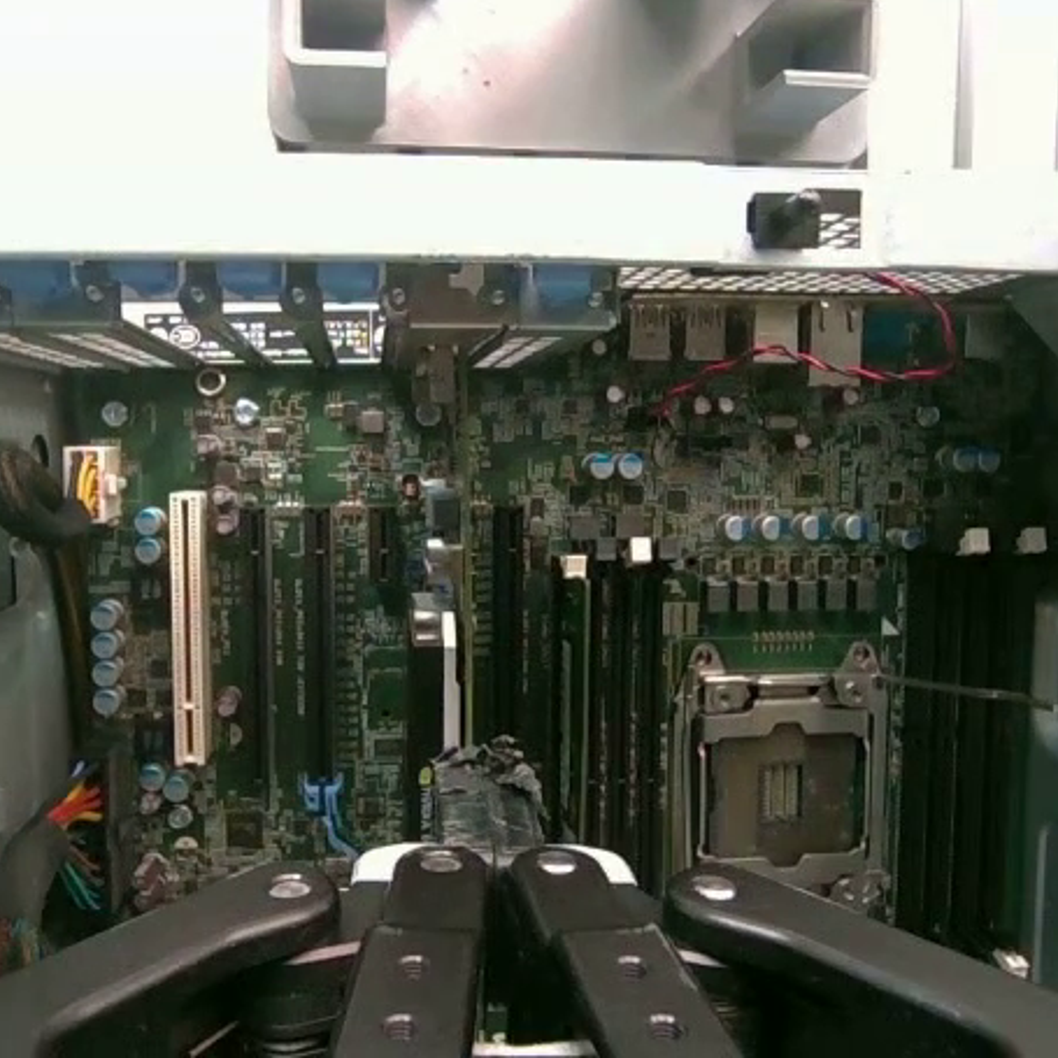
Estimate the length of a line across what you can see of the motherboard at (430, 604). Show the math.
True span: about 27.2 cm
Opposite edges: (90, 608), (904, 600)
Apparent span = sqrt((904 - 90)^2 + (608 - 600)^2) = 814 px
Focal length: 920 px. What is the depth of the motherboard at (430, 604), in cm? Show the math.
Depth = focal length * true span / apparent span = 920 * 27.2 / 814 = 30.7 cm
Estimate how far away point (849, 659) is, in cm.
31.3
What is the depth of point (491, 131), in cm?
31.0
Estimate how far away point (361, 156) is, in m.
0.14
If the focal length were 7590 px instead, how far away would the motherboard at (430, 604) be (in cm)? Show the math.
Depth = focal length * true span / apparent span = 7590 * 27.2 / 814 = 253.6 cm
